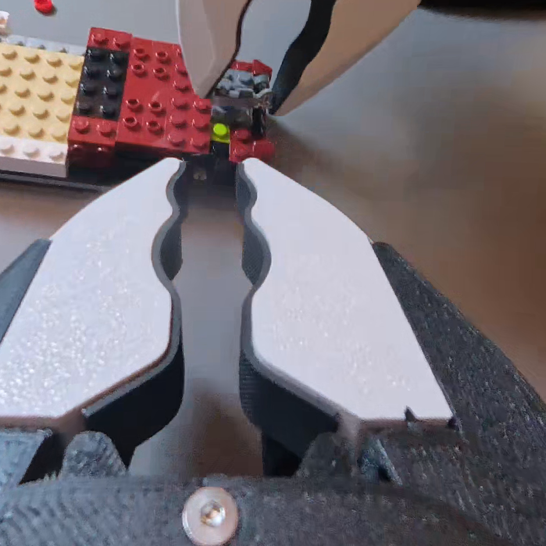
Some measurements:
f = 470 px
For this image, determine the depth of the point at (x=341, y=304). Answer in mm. I'd estimate 85 mm.
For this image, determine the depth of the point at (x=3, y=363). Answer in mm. I'd estimate 69 mm.
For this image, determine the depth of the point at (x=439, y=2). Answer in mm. I'd estimate 260 mm.
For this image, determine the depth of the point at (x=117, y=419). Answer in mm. I'd estimate 70 mm.
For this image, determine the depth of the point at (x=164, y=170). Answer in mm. I'd estimate 113 mm.
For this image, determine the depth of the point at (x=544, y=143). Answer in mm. I'd estimate 248 mm.
